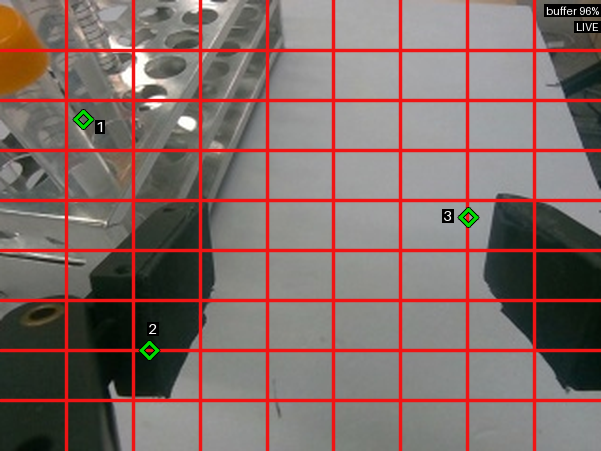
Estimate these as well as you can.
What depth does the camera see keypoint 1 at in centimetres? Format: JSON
{"value_cm": 16.3}
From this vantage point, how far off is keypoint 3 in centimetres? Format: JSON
{"value_cm": 21.6}
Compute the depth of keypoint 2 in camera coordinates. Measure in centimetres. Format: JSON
{"value_cm": 7.2}
